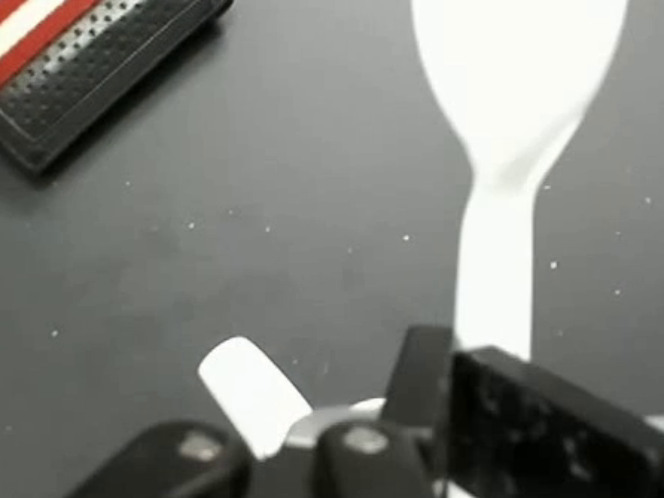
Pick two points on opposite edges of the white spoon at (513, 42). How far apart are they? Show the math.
Physical size: about 3.4 cm
Endpoints: (415, 32), (612, 54)
Size in pixels = sqrt((612 - 415)^2 + (54 - 32)^2) = 198 px
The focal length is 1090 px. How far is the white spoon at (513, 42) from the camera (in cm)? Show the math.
Distance = focal length * physical size / size in pixels = 1090 * 3.4 / 198 = 18.7 cm
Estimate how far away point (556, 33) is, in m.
0.186
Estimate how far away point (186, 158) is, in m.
0.422
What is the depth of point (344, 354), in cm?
40.4
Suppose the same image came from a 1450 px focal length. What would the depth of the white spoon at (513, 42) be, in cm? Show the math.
Distance = focal length * physical size / size in pixels = 1450 * 3.4 / 198 = 24.9 cm
